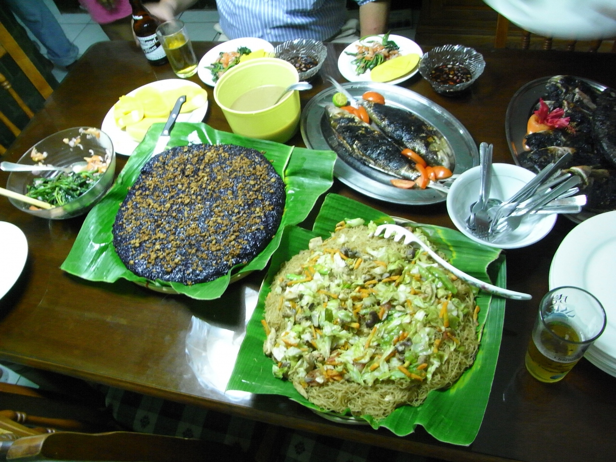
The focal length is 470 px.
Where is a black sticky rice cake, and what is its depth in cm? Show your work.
Pixel: (198, 213)
Edge pixels: (116, 250), (279, 176)
Span in the image = sqrt((279 - 116)^2 + (250 - 176)^2) = 179 px
Actual span ≈ 32.2 cm
Depth = focal length * actual span / span in the image = 470 * 32.2 / 179 = 84.5 cm
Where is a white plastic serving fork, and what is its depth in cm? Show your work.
Pixel: (446, 265)
Edge pixels: (377, 226), (528, 299)
Span in the image = sqrt((528 - 377)^2 + (299 - 226)^2) = 168 px
Actual span ≈ 26.0 cm
Depth = focal length * actual span / span in the image = 470 * 26.0 / 168 = 72.7 cm
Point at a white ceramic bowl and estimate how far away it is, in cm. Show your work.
Pixel: (501, 192)
Edge pixels: (453, 182), (548, 231)
Span in the image = sqrt((548 - 453)^2 + (231 - 182)^2) = 107 px
Actual span ≈ 18.2 cm
Depth = focal length * actual span / span in the image = 470 * 18.2 / 107 = 79.9 cm
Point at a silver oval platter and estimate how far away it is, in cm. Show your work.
Pixel: (369, 174)
Edge pixels: (300, 125), (477, 160)
Span in the image = sqrt((477 - 300)^2 + (160 - 125)^2) = 180 px
Actual span ≈ 36.9 cm
Depth = focal length * actual span / span in the image = 470 * 36.9 / 180 = 96.3 cm
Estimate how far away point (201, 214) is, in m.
0.84
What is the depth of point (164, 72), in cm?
119.9
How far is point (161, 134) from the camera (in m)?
0.98
